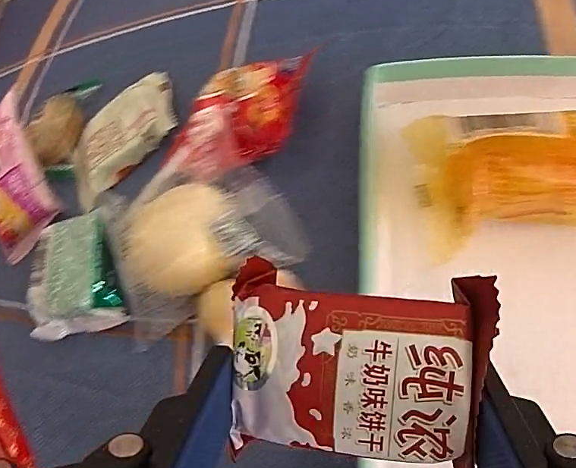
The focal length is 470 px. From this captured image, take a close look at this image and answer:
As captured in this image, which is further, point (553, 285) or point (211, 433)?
point (553, 285)

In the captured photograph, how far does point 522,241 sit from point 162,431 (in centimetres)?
17.4

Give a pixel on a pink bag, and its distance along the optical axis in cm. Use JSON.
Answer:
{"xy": [10, 180], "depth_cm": 26.0}

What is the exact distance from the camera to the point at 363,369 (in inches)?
3.82

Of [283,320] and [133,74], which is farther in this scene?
[133,74]

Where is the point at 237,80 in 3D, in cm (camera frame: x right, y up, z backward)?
(-2.5, 7.4, -21.7)

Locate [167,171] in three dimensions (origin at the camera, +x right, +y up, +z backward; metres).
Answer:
(-0.060, 0.031, -0.227)

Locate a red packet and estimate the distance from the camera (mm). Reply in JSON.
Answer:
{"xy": [249, 112], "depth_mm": 215}

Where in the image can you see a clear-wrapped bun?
[173,241]

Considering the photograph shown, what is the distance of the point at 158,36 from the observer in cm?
31.7

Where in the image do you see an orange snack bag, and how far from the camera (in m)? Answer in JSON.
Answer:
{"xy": [539, 173], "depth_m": 0.155}

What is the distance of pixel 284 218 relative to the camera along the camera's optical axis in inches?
8.21

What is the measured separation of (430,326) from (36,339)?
0.833 ft

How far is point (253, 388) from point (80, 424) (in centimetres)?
17.9

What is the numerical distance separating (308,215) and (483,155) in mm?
94

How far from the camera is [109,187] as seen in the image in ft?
0.91

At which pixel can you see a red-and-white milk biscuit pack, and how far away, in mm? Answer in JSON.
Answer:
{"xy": [364, 381], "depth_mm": 96}

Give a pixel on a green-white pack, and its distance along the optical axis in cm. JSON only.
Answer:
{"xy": [74, 287], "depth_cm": 22.9}

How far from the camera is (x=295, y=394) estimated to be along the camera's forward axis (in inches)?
3.99

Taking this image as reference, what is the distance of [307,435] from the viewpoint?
99 millimetres

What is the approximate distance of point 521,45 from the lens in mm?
226

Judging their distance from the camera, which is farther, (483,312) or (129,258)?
(129,258)

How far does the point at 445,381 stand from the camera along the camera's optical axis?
9.1cm
